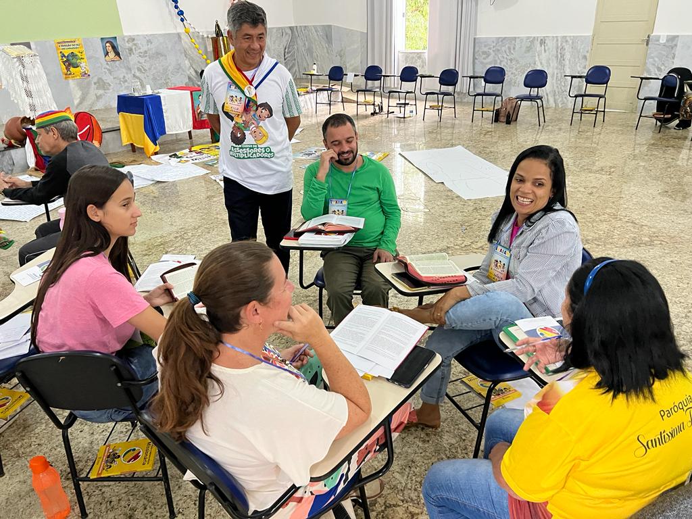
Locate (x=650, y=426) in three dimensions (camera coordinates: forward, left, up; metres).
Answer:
(1.07, -0.68, -0.37)

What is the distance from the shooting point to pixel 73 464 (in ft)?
6.23

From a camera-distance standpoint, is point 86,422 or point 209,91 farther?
point 209,91

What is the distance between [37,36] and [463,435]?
8.69 metres

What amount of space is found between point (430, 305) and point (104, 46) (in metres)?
8.63

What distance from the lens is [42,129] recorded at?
3049 millimetres

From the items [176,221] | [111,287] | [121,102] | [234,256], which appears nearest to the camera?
[234,256]

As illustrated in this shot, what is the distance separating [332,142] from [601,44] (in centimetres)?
906

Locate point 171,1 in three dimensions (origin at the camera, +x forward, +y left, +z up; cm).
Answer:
(920, 334, 495)

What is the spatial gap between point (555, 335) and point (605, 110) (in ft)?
32.0

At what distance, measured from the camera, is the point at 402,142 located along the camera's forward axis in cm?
761

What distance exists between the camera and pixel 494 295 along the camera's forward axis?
6.46 feet

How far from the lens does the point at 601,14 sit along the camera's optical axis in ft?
30.1

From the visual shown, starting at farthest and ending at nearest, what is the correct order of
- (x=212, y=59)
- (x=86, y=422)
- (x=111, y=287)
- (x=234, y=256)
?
(x=212, y=59) > (x=86, y=422) > (x=111, y=287) > (x=234, y=256)

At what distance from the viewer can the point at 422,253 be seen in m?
4.08

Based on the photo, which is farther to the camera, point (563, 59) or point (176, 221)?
point (563, 59)

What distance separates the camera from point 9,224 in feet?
15.9

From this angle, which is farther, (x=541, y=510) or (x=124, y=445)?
(x=124, y=445)

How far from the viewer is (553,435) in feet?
3.59

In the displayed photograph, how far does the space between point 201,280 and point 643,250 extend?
13.1 ft

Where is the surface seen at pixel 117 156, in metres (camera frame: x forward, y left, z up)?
(7.33, 3.48, 1.57)

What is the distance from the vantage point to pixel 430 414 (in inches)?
88.9

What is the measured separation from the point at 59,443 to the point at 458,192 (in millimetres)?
4436
